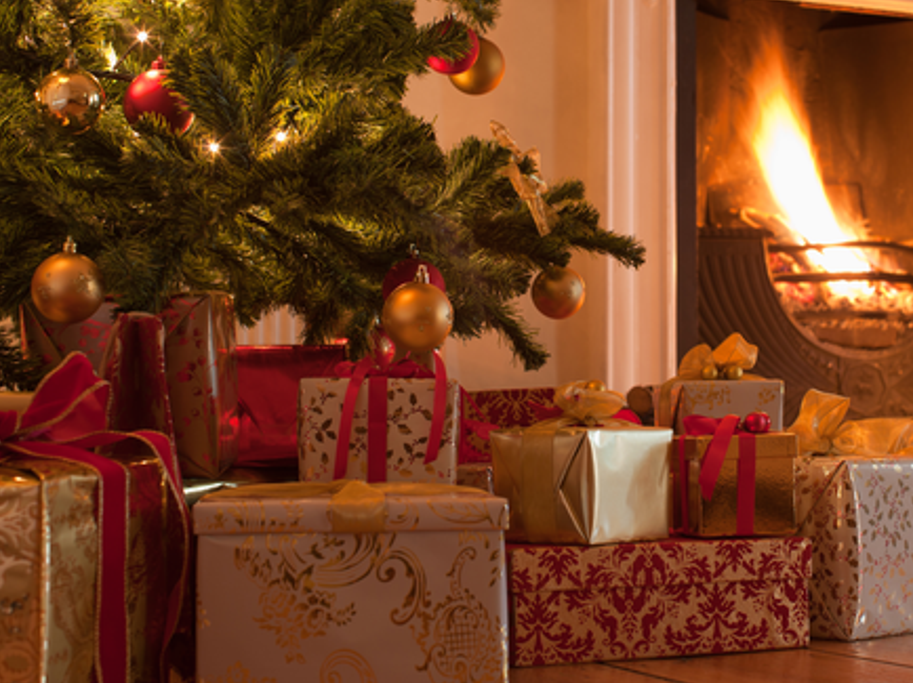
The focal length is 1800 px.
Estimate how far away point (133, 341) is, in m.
1.65
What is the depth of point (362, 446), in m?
1.70
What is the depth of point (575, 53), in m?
2.77
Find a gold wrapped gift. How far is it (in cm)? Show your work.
Position in the image: (583, 473)
Edge pixels: (493, 467), (667, 480)
Span in the image = √((667 - 493)² + (480 - 467)²) = 174 px
Real span ≈ 17.0 cm
Distance = focal length × real span / span in the image = 1800 × 17.0 / 174 = 175.9 cm
